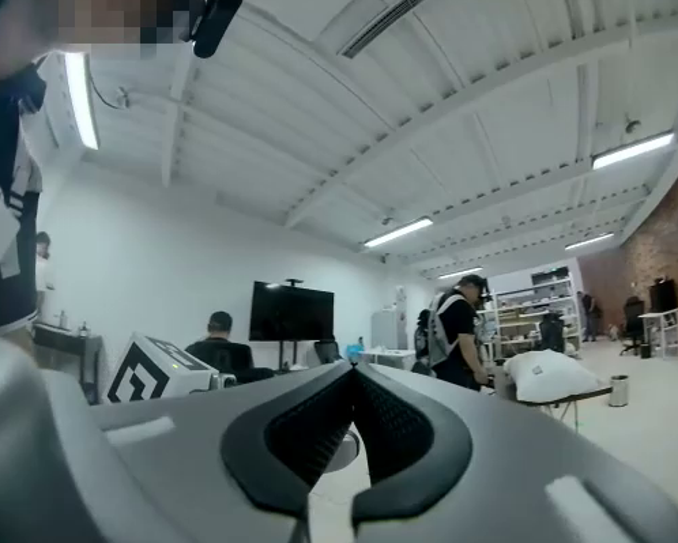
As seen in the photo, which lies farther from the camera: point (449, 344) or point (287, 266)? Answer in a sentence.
It's point (287, 266).
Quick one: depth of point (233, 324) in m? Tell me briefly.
Around 2.46 m.
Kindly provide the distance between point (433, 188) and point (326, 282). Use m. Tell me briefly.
roughly 2.23 m
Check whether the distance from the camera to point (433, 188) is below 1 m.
No.
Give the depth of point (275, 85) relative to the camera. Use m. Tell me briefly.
About 1.29 m.
